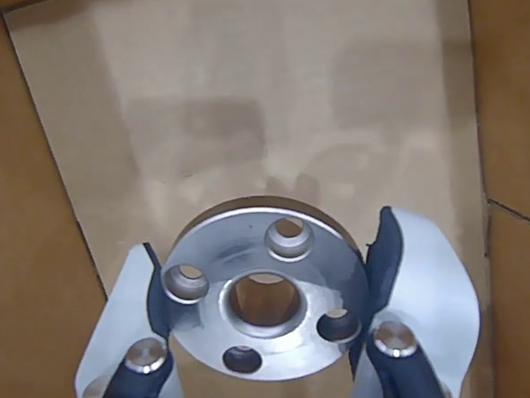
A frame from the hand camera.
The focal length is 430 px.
Prompt: need width of the round metal flange at (271, 295)
In millimeters, please. Roughly is fine. Use a full sentence.
Response: From the image, the width of the round metal flange at (271, 295) is estimated at 49 millimetres.

Prompt: what depth is the round metal flange at (271, 295) at
In millimeters, please. Roughly is fine. Use a full sentence.
Response: Looking through the camera, the round metal flange at (271, 295) is about 115 millimetres away.

